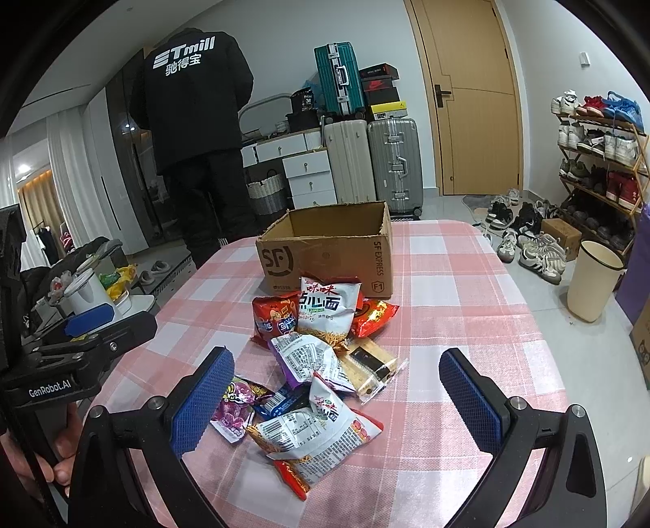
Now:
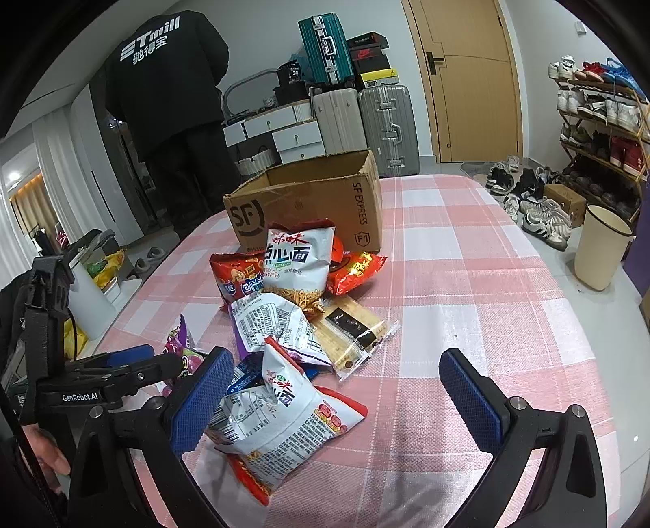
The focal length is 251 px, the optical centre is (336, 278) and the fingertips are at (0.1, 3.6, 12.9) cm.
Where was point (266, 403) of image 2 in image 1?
[318, 419]
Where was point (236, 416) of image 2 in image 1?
[292, 430]
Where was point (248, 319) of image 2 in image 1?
[294, 355]
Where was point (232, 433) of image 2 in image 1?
[289, 443]
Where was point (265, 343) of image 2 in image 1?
[313, 376]
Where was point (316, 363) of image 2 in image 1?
[344, 390]
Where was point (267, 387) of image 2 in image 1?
[312, 408]
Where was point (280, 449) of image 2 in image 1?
[325, 452]
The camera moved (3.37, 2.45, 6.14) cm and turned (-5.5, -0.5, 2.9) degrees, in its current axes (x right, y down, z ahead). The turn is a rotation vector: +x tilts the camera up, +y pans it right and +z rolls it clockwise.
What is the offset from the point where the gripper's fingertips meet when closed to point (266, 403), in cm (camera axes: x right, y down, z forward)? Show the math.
Same point in image 1: (318, 419)
Lens distortion: too large to triangulate
Depth ≈ 13.3 cm
Right of the camera ≈ -4.2 cm
Down from the camera ≈ 7.5 cm
From the fingertips = (right, down, depth) - fingertips = (-4.2, 7.5, 13.3) - (0.1, 3.6, 12.9) = (-4.3, 3.9, 0.4) cm
Is that point where the fingertips would close? no
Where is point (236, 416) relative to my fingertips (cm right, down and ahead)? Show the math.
Same point in image 1: (292, 430)
Lens distortion: too large to triangulate
Depth ≈ 13.4 cm
Right of the camera ≈ -6.5 cm
Down from the camera ≈ 8.8 cm
From the fingertips = (right, down, depth) - fingertips = (-6.5, 8.8, 13.4) - (0.1, 3.6, 12.9) = (-6.6, 5.2, 0.5) cm
Is that point where the fingertips would close? no
